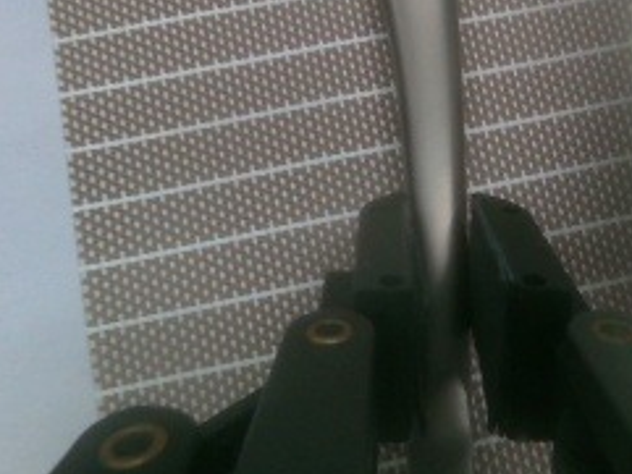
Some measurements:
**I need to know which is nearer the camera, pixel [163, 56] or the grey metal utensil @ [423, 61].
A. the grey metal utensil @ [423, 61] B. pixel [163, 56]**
A.

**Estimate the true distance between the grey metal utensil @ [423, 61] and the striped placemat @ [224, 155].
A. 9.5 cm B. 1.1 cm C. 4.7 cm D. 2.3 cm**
C.

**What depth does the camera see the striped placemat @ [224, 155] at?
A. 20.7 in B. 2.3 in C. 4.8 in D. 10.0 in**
C.

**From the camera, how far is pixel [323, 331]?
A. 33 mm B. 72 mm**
B.

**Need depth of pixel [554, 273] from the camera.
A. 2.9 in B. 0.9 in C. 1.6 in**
A.

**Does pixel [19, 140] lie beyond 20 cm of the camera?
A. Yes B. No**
B.

